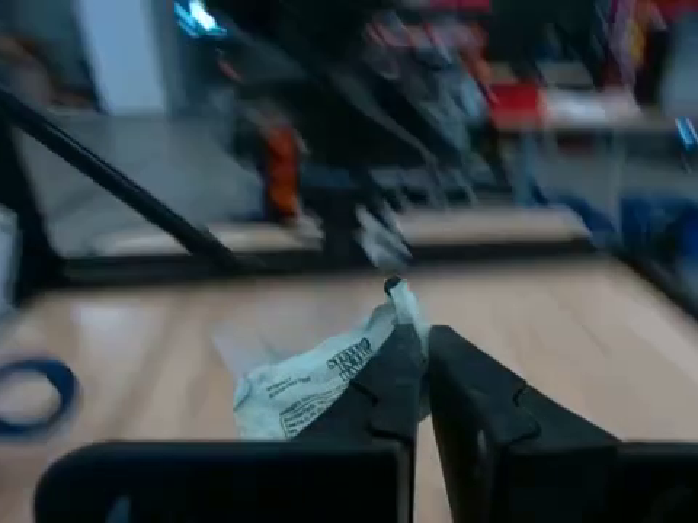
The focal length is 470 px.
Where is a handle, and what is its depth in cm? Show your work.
Location: (50, 368)
Edge pixels: (24, 361), (24, 435)
Apparent size = 435 - 361 = 74 px
Real size ≈ 5.3 cm
Distance = focal length × real size / apparent size = 470 × 5.3 / 74 = 33.7 cm
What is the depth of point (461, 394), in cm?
7.4
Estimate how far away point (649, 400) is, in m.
0.387
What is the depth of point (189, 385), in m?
0.408
